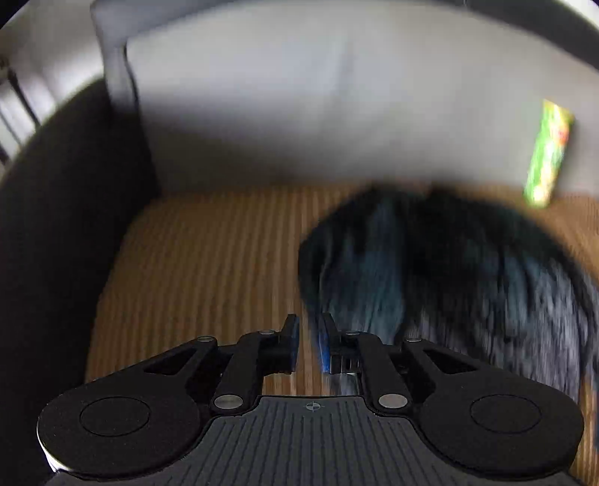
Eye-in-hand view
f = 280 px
Which object lies further away from the lens, the ribbed orange-brown seat cover near <210, 262> or the dark blue-black garment near <449, 280>? -> Probably the ribbed orange-brown seat cover.
How far into the scene is the spot at pixel <297, 23>, counting from the camera, in centimeters? -> Close to 24.8 cm.
Distance of the grey sofa back cushion near <300, 112> from camera < 40 cm? -> yes
Looking at this photo, what's the depth of the spot at pixel <403, 55>, in centimeters? -> I'd estimate 26.9 cm.
